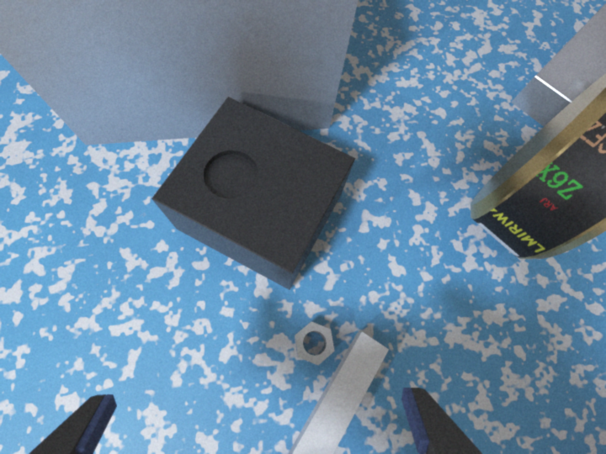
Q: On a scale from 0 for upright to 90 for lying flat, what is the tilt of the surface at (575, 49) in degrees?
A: 90
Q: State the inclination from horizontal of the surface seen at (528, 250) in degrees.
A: 83
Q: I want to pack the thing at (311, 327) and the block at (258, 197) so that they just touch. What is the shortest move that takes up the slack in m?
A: 0.018
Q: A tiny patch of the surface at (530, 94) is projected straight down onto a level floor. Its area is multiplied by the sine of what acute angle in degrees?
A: 0
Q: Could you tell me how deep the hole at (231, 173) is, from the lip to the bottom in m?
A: 0.003
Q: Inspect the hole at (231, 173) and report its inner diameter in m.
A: 0.023
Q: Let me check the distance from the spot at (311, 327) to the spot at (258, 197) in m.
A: 0.062
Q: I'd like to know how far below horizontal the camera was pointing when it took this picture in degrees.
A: 70
